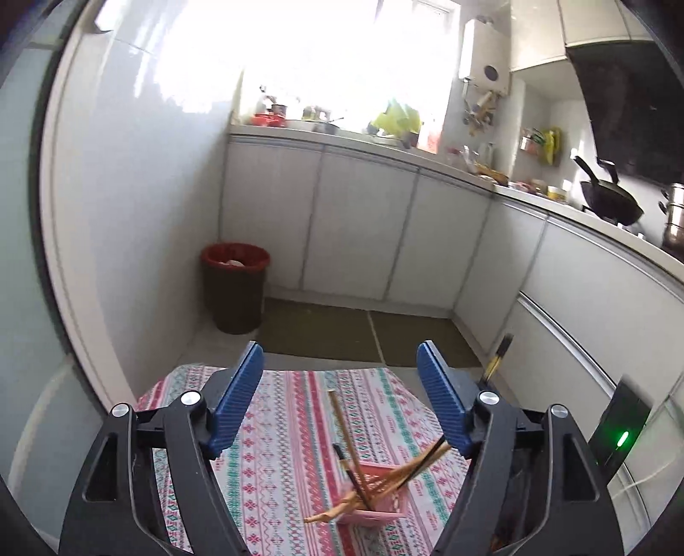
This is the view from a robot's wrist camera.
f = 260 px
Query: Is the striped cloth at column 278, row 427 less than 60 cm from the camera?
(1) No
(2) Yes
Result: 2
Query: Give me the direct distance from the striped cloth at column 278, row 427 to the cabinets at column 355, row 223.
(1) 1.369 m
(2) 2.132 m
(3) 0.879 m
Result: 3
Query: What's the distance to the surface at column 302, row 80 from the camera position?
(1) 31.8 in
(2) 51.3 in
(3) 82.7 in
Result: 2
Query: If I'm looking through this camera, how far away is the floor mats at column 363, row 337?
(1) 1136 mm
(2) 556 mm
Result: 1
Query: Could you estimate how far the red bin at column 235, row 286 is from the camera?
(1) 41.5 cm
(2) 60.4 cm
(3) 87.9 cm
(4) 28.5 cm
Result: 3
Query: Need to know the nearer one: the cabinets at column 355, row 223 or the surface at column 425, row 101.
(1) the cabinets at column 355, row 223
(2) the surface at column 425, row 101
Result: 1
